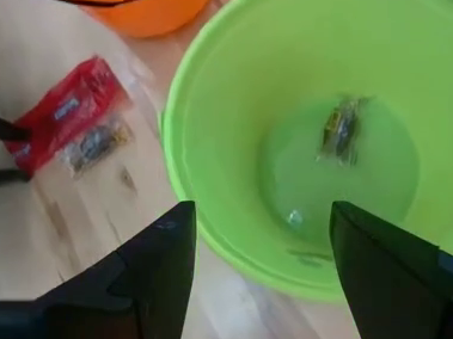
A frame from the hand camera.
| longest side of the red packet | 11.1 cm |
